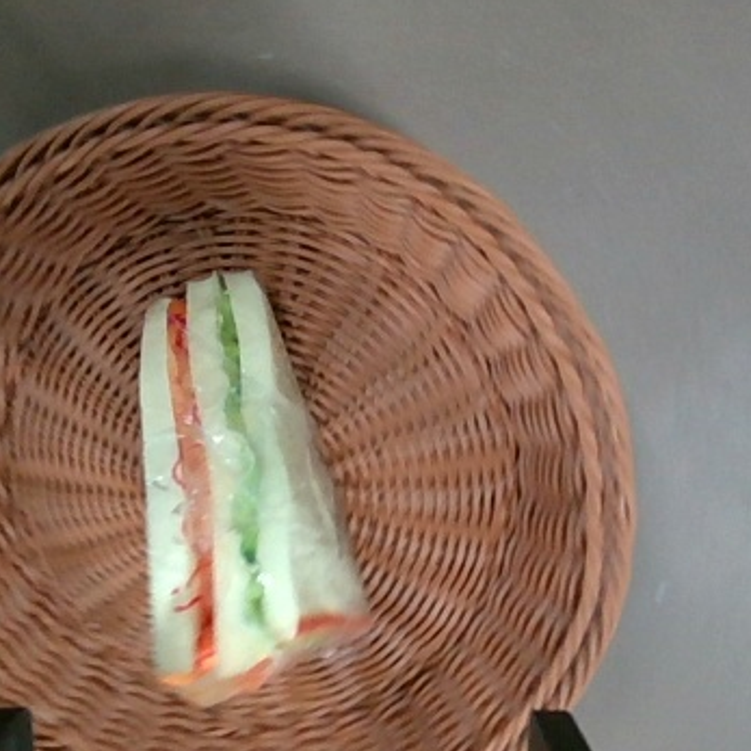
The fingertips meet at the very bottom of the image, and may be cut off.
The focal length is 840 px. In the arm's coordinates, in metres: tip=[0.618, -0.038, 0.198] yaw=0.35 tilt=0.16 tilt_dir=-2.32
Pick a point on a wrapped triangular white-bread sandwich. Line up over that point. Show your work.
Wrapped triangular white-bread sandwich: at (226, 490)
Where the gripper would land: (378, 480)
Error right in the image ≈ -0.041 m
Error up in the image ≈ 0.016 m
Image right, in the arm's axes = (cos(yaw), sin(yaw)) = (cos(0.35), sin(0.35)) = (0.939, 0.343)
Image up, in the arm's axes = (-sin(yaw), cos(yaw)) = (-0.343, 0.939)
Move = error right * image right + error up * image up = -0.041 * (0.939, 0.343) + 0.016 * (-0.343, 0.939) = (-0.044, 0.001) m
New position = tip + move = (0.618, -0.038) + (-0.044, 0.001) = (0.574, -0.037) m
Distance to move = sqrt((-0.044)^2 + 0.001^2) = 0.044 m
Lined up already (within 0.02 m)? 0.044 >= 0.02, so no
